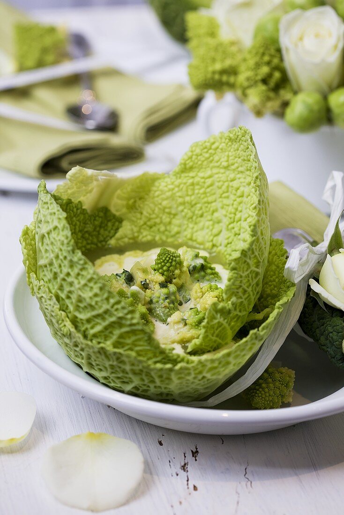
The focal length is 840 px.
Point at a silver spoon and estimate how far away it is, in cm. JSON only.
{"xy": [87, 97], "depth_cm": 94.0}
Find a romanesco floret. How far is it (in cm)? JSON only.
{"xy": [263, 79], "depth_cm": 69.2}
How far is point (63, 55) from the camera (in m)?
1.036
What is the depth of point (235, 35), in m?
0.747
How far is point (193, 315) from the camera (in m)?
0.519
